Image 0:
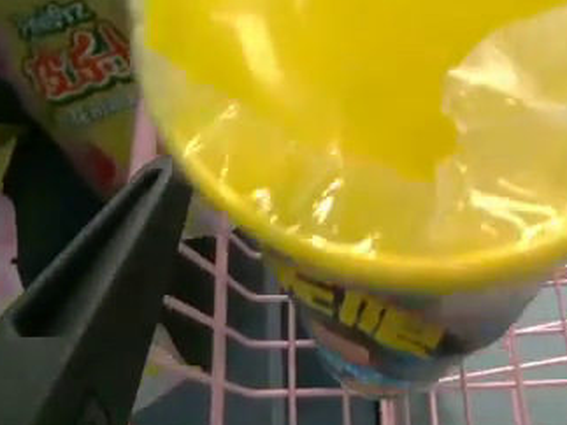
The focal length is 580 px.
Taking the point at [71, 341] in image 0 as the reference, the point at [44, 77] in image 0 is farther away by 25.8 cm.
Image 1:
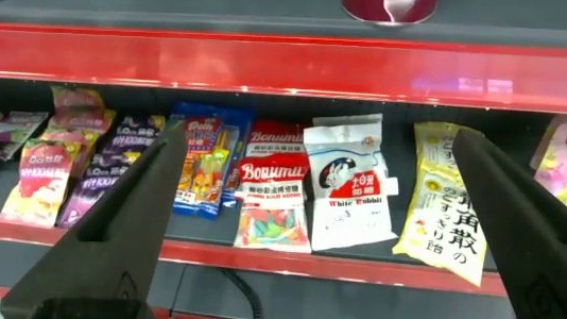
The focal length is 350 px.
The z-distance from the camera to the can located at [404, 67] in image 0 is 6.6 cm.
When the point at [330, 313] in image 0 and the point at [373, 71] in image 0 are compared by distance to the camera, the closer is the point at [373, 71] in image 0.
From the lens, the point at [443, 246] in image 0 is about 5.9 cm away.
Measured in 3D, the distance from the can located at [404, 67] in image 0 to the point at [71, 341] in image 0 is 5.4 cm.
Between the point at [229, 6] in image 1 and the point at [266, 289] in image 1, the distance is 79.8 cm.
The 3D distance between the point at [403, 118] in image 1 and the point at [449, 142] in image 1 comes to 9.7 cm.
